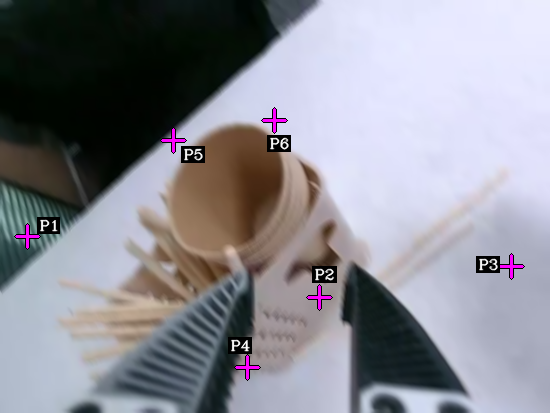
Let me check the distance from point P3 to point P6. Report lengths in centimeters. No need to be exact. About 27 centimetres.
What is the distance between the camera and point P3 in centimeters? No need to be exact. About 30 centimetres.
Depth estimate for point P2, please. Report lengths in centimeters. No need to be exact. About 31 centimetres.
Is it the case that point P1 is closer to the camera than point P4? No.
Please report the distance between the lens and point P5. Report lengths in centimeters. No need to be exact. About 48 centimetres.
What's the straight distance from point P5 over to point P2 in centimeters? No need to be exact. About 28 centimetres.
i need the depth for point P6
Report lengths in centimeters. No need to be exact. About 43 centimetres.
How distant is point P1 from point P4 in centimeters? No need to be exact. About 83 centimetres.
